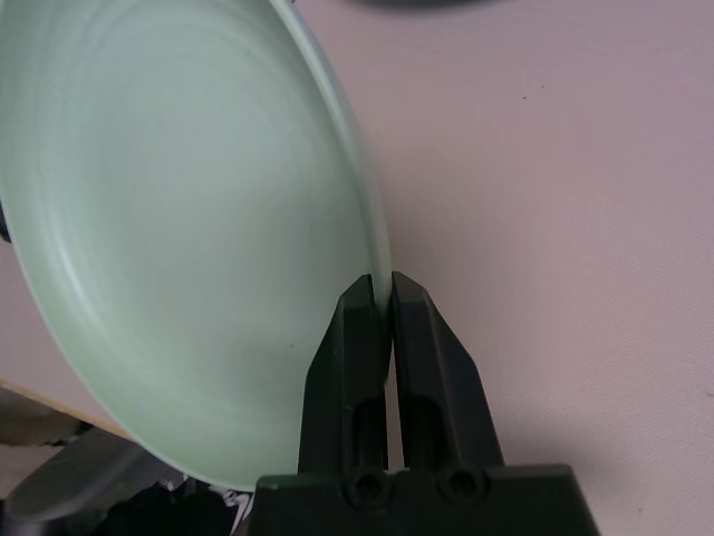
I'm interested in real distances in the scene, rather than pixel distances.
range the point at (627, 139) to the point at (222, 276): 14.6 cm.
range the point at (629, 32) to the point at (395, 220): 10.2 cm.
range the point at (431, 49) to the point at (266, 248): 11.0 cm.
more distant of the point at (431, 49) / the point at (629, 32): The point at (431, 49).
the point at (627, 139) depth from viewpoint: 13.9 cm.
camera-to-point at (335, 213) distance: 13.4 cm.
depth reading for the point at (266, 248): 15.1 cm.
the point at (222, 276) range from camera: 16.3 cm.
